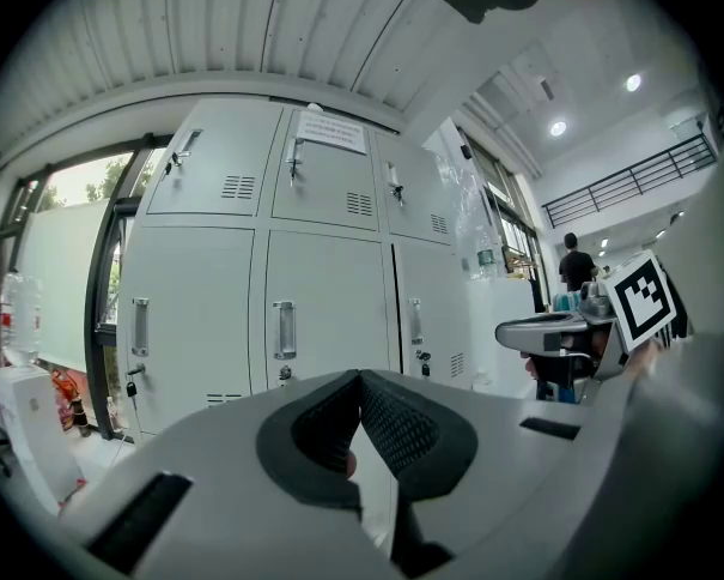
Estimate the camera's range to the point at (208, 183). Report lengths in cm. Leave out the unit.
28.0
Does the point at (484, 215) or the point at (472, 168) sit farther from the camera?
point at (472, 168)
Compare the point at (237, 333) with the point at (499, 309): which one is closer to the camera?
point at (237, 333)
How far do you reckon the point at (472, 168) is from the point at (484, 215)? Report lengths in cm. Leave out the unit.
165.5
Estimate how far from the lens the point at (334, 356) is. Report lengths in cm. Leave out the unit.
34.8
Given 700 cm, is the point at (504, 157) nearer the camera than that? Answer yes or no.
yes
Tell me how far it is between the point at (499, 309) and the point at (208, 183). Report lengths in cm. Leave out the unit.
87.6
